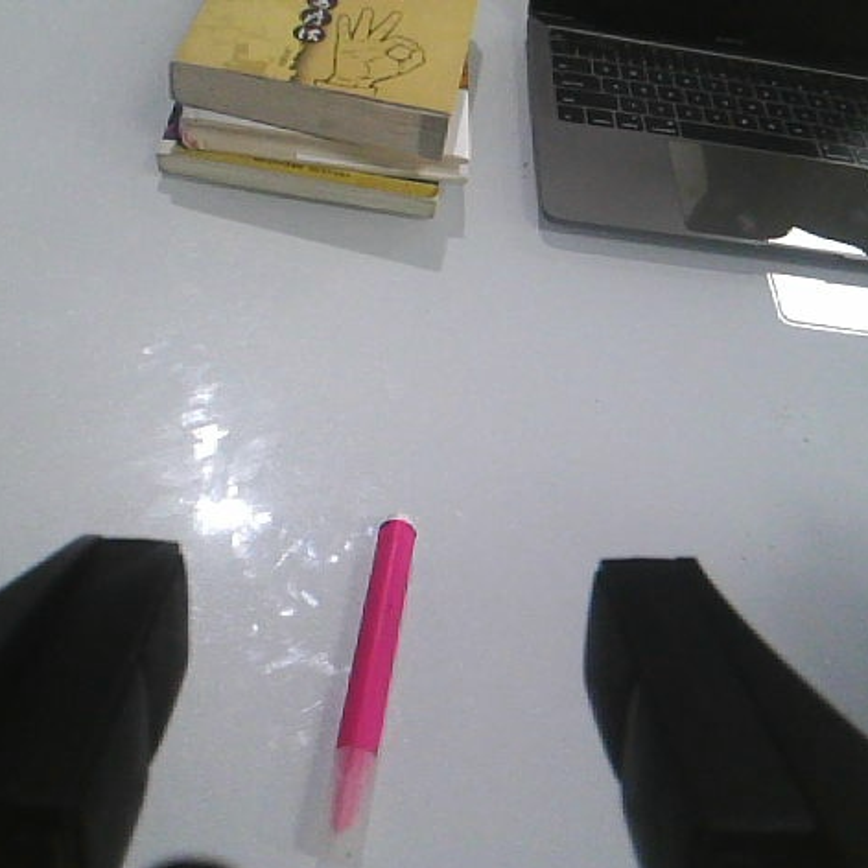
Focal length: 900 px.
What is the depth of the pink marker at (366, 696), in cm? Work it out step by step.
Actual span ≈ 12.1 cm
Edge pixels: (341, 841), (398, 516)
Span in the image = √((398 − 341)² + (841 − 516)²) = 330 px
Distance = focal length × actual span / span in the image = 900 × 12.1 / 330 = 33.0 cm
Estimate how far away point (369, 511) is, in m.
0.392
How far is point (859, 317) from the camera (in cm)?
51.4
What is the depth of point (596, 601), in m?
0.106
